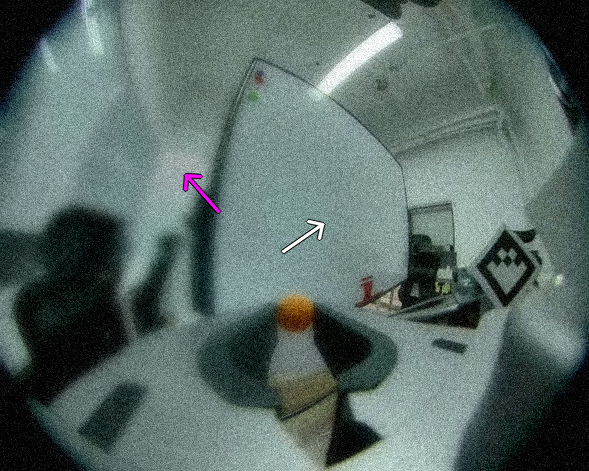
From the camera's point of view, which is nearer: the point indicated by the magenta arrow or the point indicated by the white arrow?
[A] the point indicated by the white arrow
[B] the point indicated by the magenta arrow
A
